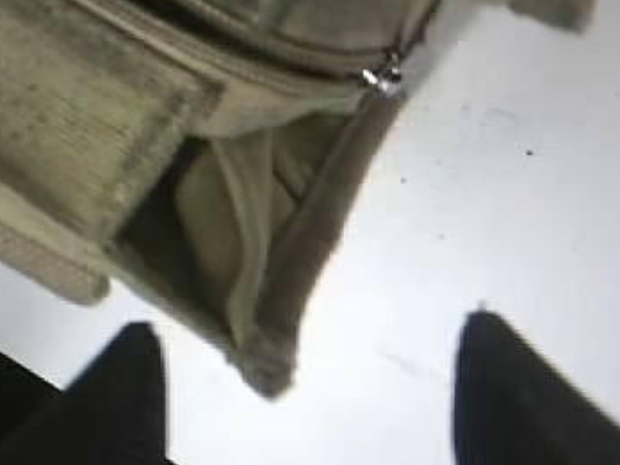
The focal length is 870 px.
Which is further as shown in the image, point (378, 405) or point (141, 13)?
point (378, 405)

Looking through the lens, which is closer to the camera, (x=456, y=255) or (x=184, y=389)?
(x=456, y=255)

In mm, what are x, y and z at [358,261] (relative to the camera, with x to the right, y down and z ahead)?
(19, 11, 332)

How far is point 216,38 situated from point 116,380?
0.193ft

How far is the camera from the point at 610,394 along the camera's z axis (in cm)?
32.2

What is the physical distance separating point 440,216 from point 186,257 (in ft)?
0.587

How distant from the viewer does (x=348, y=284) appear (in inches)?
13.19

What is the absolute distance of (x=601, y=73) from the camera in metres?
0.296

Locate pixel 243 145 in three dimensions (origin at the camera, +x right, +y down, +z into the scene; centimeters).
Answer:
(-1.2, -1.6, 15.5)

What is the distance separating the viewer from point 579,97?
0.982ft

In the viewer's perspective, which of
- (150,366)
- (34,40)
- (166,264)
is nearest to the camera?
(150,366)

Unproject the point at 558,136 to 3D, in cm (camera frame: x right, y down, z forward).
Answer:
(8.7, -3.4, 30.4)

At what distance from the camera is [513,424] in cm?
9.2

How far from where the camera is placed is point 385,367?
1.114ft

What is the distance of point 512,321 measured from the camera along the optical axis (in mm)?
324

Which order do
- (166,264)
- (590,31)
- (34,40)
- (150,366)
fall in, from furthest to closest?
(590,31) > (166,264) > (34,40) > (150,366)

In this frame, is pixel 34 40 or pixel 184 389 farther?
pixel 184 389

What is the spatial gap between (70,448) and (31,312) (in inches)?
11.63

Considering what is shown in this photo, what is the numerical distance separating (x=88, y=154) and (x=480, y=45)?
201 mm

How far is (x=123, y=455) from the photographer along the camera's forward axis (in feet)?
0.326

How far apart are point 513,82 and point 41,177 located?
20.9 cm

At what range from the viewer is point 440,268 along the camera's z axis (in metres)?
0.325

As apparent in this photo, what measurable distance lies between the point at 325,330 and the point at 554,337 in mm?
86
